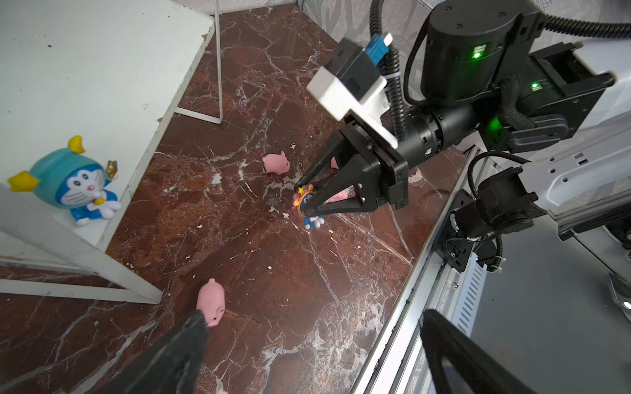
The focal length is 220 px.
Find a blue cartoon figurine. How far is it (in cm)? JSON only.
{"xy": [66, 178], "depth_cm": 11.5}
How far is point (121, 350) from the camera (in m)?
0.238
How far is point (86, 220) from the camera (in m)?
0.137
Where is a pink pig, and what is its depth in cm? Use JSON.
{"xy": [211, 301], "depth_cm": 26.1}
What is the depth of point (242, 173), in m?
0.379
